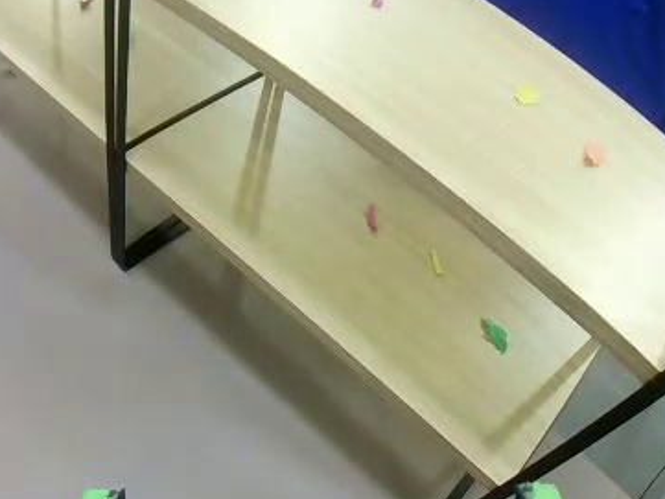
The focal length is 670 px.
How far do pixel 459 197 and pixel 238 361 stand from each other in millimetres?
354

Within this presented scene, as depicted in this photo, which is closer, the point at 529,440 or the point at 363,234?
the point at 529,440

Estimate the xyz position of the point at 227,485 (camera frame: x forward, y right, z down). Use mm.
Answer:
(549, -91, 205)

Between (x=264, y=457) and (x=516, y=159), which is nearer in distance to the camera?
(x=516, y=159)

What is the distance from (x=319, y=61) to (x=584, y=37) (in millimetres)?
459

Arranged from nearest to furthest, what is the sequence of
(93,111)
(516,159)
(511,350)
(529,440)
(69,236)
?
(516,159) < (529,440) < (511,350) < (93,111) < (69,236)

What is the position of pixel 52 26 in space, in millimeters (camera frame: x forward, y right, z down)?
(618, -281, -236)

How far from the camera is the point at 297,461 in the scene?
0.58m

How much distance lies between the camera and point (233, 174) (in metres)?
0.55

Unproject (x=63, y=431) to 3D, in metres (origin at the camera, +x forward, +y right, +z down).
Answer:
(0.538, -0.238, 0.158)

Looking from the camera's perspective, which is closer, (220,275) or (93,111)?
(93,111)

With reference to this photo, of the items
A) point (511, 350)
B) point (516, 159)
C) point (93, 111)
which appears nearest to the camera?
point (516, 159)

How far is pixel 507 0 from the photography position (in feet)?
2.41

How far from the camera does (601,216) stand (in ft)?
1.16

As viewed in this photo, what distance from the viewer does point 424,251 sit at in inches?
21.47

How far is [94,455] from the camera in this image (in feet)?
1.75

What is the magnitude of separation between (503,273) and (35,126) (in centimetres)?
56.0

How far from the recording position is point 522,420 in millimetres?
471

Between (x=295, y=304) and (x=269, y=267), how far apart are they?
36 mm

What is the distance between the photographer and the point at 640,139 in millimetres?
414

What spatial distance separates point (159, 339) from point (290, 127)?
0.23m

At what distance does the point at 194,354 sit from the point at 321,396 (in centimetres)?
12.8

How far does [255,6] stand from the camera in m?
0.39
